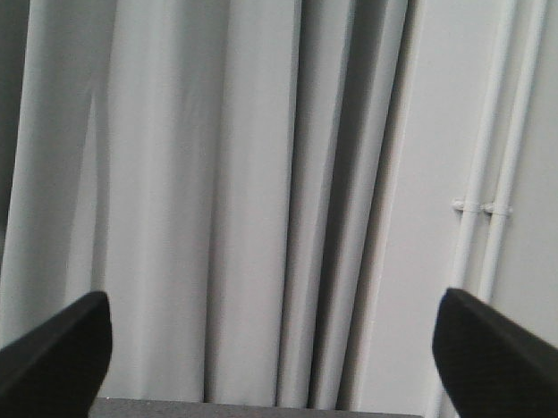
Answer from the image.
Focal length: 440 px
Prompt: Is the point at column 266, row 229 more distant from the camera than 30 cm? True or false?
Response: true

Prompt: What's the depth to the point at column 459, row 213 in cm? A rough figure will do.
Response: 66 cm

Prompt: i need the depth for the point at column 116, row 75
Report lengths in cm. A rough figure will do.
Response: 63 cm

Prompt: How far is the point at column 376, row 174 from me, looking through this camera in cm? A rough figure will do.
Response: 67 cm

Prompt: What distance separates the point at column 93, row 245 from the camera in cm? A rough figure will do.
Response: 65 cm

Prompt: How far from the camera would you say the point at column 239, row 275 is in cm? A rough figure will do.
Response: 66 cm

